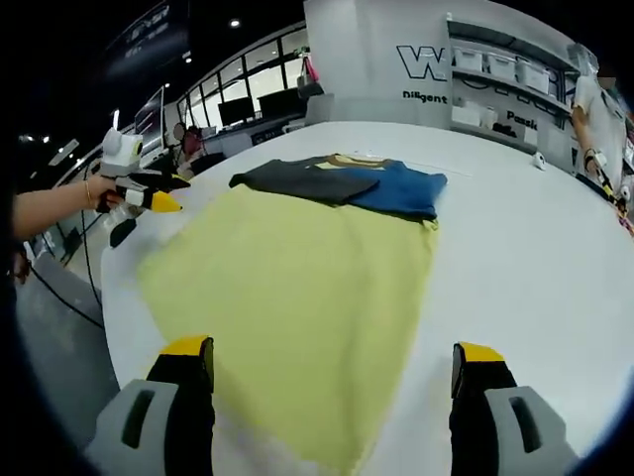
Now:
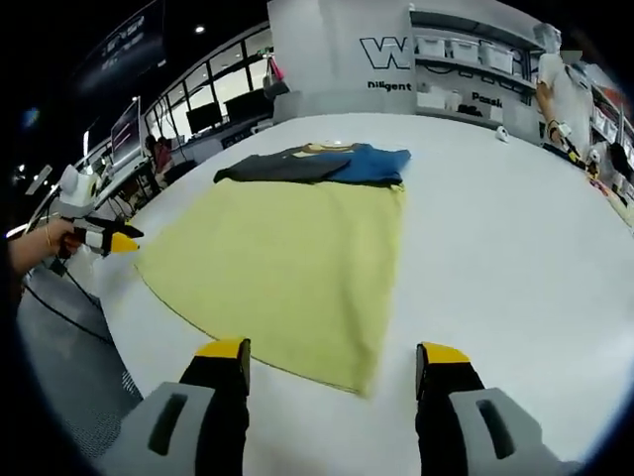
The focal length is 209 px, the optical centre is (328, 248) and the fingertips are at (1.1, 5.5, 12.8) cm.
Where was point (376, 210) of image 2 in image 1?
[404, 250]
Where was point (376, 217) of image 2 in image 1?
[403, 259]
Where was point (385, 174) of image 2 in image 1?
[418, 206]
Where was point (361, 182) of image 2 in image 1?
[389, 212]
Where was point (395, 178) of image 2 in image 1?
[429, 212]
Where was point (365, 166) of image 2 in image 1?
[395, 190]
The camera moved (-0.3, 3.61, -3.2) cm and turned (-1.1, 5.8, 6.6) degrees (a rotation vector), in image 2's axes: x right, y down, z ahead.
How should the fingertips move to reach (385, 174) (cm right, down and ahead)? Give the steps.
In image 1: (418, 206)
Lens distortion: too large to triangulate
Estimated depth ~ 28.2 cm
Right of the camera ~ 8.2 cm
Down from the camera ~ -10.8 cm
Offset = (right, down, depth) - fingertips = (8.2, -10.8, 28.2) - (1.1, 5.5, 12.8) = (7.1, -16.3, 15.4) cm
If I closed now, would that point be between the fingertips? no
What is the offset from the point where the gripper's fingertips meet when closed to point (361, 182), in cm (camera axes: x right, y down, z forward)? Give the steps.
In image 1: (389, 212)
Lens distortion: too large to triangulate
Estimated depth ~ 28.0 cm
Right of the camera ~ 4.5 cm
Down from the camera ~ -9.2 cm
Offset = (right, down, depth) - fingertips = (4.5, -9.2, 28.0) - (1.1, 5.5, 12.8) = (3.4, -14.7, 15.2) cm
If I closed now, would that point be between the fingertips? no
